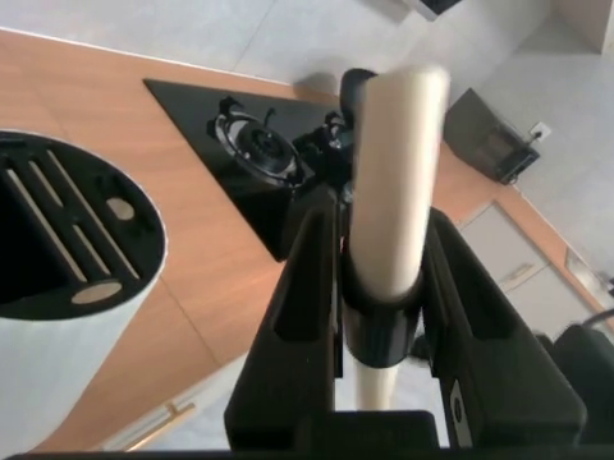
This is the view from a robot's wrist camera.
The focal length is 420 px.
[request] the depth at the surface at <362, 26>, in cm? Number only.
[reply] 118.7
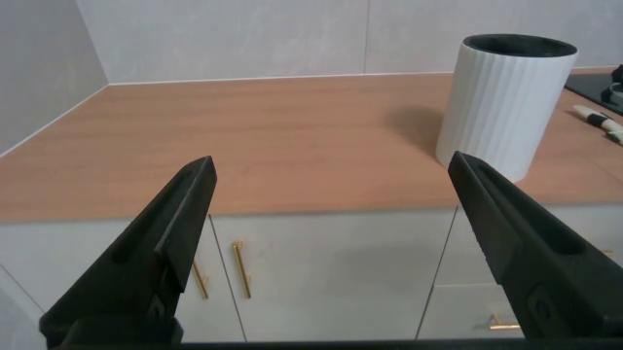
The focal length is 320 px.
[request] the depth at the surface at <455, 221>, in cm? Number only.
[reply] 51.9
